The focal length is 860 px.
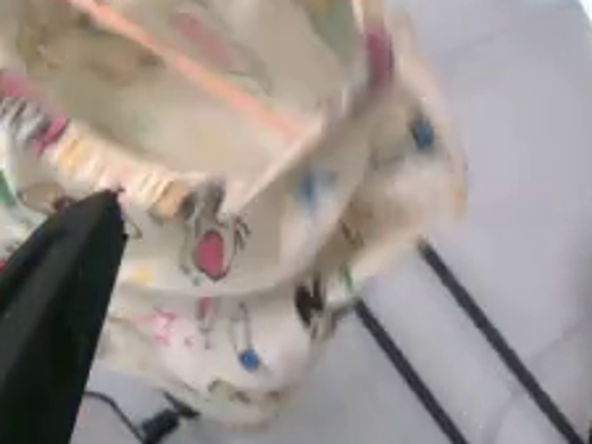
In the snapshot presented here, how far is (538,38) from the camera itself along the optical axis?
1479mm

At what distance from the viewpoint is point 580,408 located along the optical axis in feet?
3.880

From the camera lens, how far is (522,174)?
53.26 inches

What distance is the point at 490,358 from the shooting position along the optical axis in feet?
3.963

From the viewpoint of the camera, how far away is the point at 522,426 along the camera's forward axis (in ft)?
3.824

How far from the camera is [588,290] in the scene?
1270 mm

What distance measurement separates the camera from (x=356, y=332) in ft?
3.958

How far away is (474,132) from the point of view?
1.381 m

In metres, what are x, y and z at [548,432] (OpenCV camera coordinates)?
(0.359, 0.297, 1.164)

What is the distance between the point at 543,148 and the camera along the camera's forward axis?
4.526ft

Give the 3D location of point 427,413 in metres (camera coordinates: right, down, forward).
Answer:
(0.186, 0.267, 1.164)
